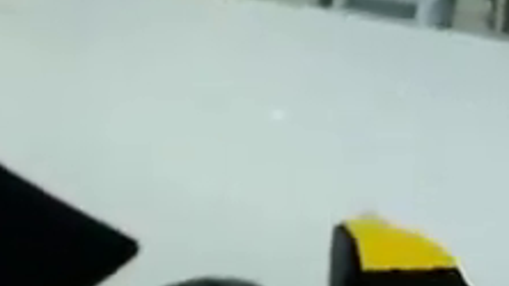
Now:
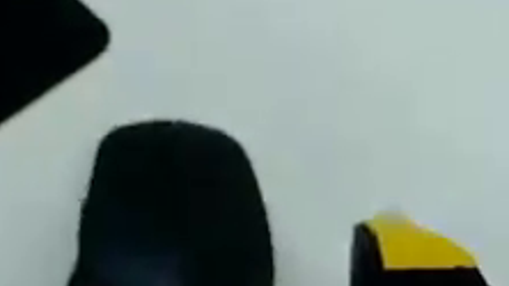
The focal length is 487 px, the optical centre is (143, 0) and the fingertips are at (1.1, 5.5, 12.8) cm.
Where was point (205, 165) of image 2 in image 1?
out of view
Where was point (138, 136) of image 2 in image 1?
out of view
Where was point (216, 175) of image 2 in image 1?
out of view
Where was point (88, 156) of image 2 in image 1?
out of view
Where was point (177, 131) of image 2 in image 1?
[222, 280]
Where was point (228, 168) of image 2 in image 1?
out of view
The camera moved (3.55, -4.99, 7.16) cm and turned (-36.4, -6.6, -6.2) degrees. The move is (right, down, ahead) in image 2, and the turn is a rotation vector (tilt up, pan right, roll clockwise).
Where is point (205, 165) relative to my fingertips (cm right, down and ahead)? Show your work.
In image 1: out of view, so can't triangulate
Depth ≈ 14.1 cm
Right of the camera ≈ 1.9 cm
Down from the camera ≈ 5.0 cm
From the fingertips = (right, down, depth) - fingertips = (1.9, 5.0, 14.1) - (1.1, 5.5, 12.8) = (0.8, -0.5, 1.3) cm
Between the fingers? maybe
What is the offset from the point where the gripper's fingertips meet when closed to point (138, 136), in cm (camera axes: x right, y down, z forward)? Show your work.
In image 1: out of view, so can't triangulate
Depth ≈ 15.3 cm
Right of the camera = (x - centre x) · depth / focal length = (138 - 143) · 15.3 / 487 = -0.2 cm
Down from the camera = (y - centre y) · depth / focal length = (136 - 0) · 15.3 / 487 = 4.3 cm
From the fingertips = (right, down, depth) - fingertips = (-0.2, 4.3, 15.3) - (1.1, 5.5, 12.8) = (-1.3, -1.2, 2.5) cm
Between the fingers? no
